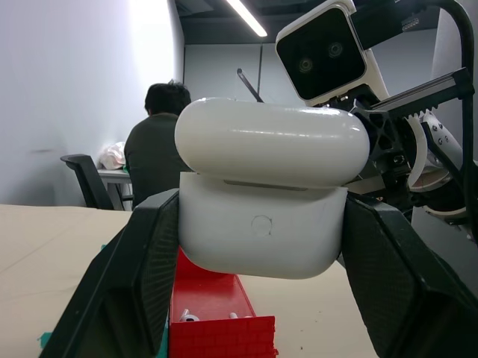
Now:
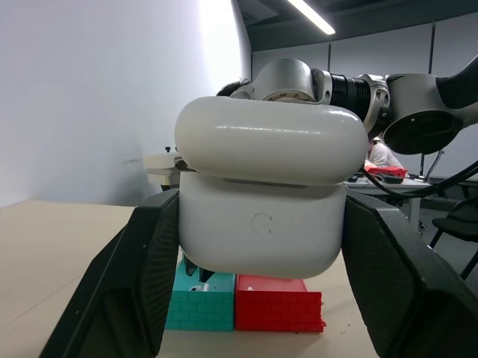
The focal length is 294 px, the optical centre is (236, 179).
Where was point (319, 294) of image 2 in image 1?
[272, 318]
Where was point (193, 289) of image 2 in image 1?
hidden
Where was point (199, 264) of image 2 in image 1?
on the gripper
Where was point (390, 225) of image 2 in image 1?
on the gripper
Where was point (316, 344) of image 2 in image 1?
out of view
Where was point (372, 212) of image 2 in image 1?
on the gripper
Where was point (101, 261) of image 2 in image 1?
on the gripper
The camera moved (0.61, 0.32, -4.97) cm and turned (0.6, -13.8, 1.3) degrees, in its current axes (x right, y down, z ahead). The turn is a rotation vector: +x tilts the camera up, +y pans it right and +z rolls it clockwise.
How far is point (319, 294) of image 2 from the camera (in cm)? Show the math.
In image 1: (272, 318)
Lens distortion: small
Corrected for the turn = (272, 318) rotated by (-0.6, 13.8, -1.3) degrees = (351, 329)
Disparity in y = 329 - 294 = 35 px
Pixels from centre = 329 - 179 = 150 px
Depth = (focal length * move down - pixels from centre * move ahead) / disparity = (294 * 0.32 - 150 * (-4.97)) / 35 = (94.08 - (-745.5)) / 35 = 839.58 / 35 = 24.0 cm
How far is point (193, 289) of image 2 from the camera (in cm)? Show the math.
In image 1: hidden, so can't triangulate
Depth ~ 24.7 cm
